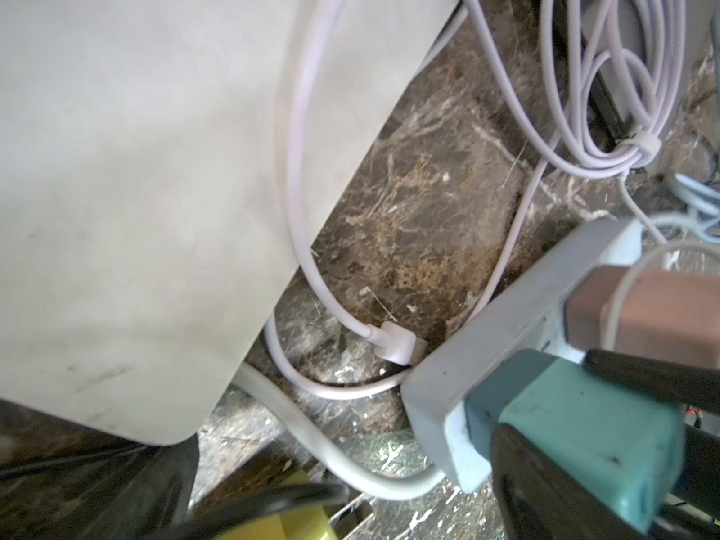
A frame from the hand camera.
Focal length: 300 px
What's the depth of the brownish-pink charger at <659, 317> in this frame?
Roughly 114 mm.
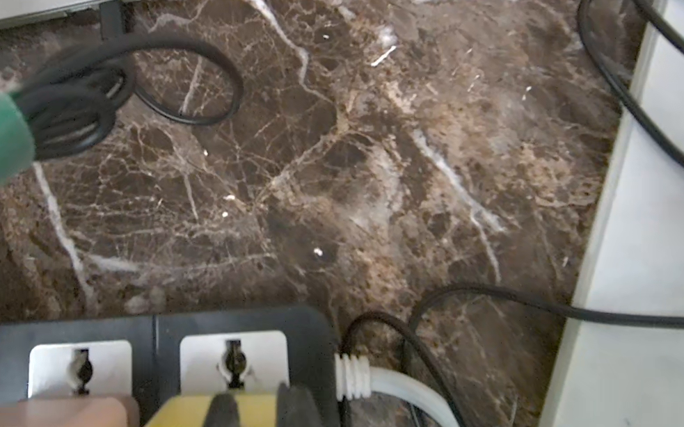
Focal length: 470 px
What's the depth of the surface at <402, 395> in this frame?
Roughly 171 mm.
